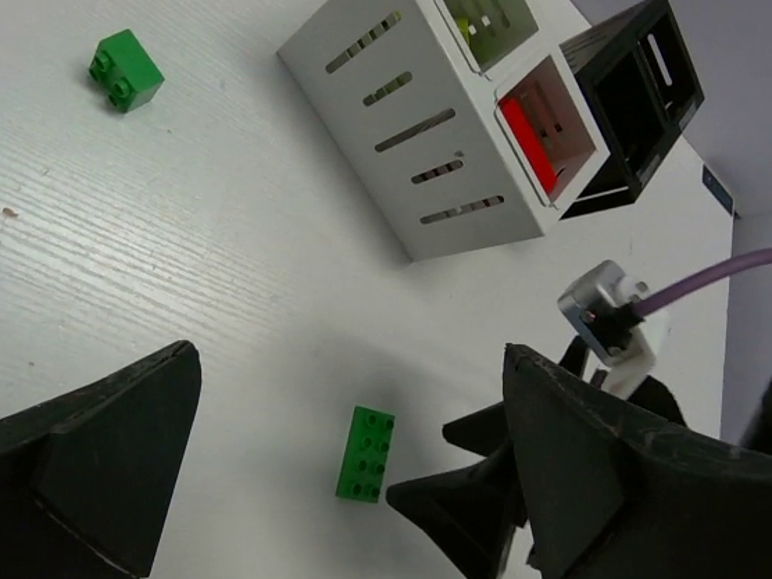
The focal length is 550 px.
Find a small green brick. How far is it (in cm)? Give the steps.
Location: (371, 428)
Edge pixels: (356, 501), (376, 411)
Size in pixels = sqrt((376 - 356)**2 + (501 - 411)**2) = 92 px
Actual size ~ 6.4 cm
Depth = focal length * actual size / size in pixels = 550 * 6.4 / 92 = 38.3 cm
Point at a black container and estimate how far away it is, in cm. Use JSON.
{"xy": [631, 63], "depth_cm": 43.0}
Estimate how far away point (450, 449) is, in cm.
44.9
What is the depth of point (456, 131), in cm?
33.1
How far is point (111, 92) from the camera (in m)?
0.307
